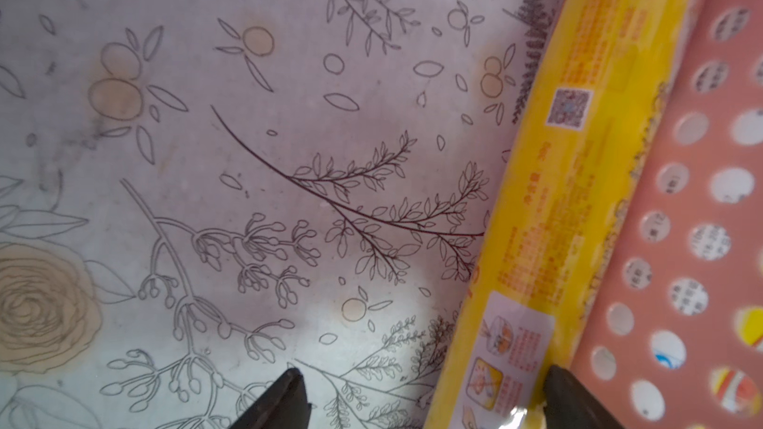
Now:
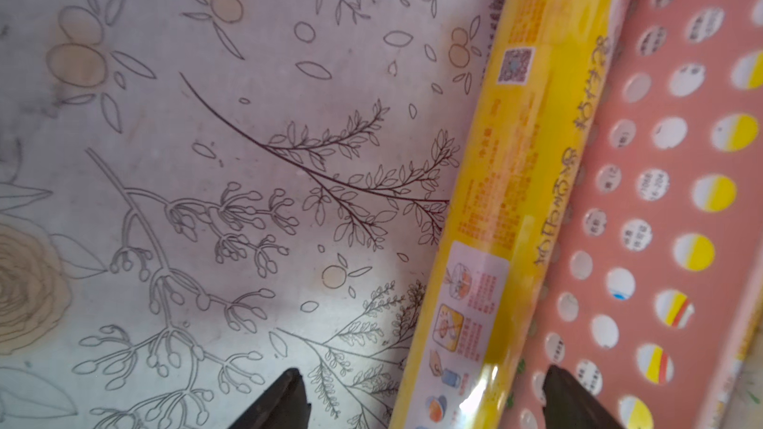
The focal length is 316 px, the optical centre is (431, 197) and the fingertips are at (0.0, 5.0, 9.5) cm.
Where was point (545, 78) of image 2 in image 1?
[603, 126]
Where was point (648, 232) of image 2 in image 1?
[701, 294]
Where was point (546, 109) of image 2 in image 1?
[602, 159]
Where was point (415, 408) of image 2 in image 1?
out of view
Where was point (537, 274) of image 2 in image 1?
[578, 329]
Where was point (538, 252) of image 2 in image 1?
[584, 308]
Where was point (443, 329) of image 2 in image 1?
[479, 385]
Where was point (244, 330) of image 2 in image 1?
[263, 359]
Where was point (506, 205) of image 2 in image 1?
[554, 259]
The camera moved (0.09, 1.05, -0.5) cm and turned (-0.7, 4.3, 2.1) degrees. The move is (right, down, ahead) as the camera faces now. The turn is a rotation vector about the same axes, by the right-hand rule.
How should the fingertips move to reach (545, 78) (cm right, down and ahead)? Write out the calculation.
Same point in image 1: (603, 126)
Lens distortion: small, but non-square pixels can throw off triangulation
Depth by eye ≈ 9.4 cm
Right of the camera ≈ 3.4 cm
Down from the camera ≈ -3.3 cm
Offset = (right, down, depth) - fingertips = (3.4, -3.3, 9.4) - (0.0, 5.0, 9.5) = (3.4, -8.3, -0.1) cm
If I closed now, would that point be between the fingertips? no
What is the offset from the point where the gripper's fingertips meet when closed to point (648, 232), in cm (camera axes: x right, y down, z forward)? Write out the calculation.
Same point in image 1: (701, 294)
Lens distortion: small
Corrected for the turn = (701, 294) rotated by (0.7, -4.3, -2.1) degrees = (665, 275)
Parallax in y = 275 - 232 = 43 px
Pixels from centre = 275 - 197 = 78 px
Depth = (focal length × move down - pixels from centre × move ahead) / parallax = (316 × 1.05 - 78 × (-0.5)) / 43 = (331.8 - (-39)) / 43 = 370.8 / 43 = 8.6 cm
Right of the camera = (x - centre x) × depth / focal length = (648 - 431) × 8.6 / 316 = 5.9 cm
Down from the camera = (y - centre y) × depth / focal length = (232 - 197) × 8.6 / 316 = 1.0 cm
Offset = (right, down, depth) - fingertips = (5.9, 1.0, 8.6) - (0.0, 5.0, 9.5) = (5.9, -4.0, -0.9) cm
If I closed now, would that point be between the fingertips? no
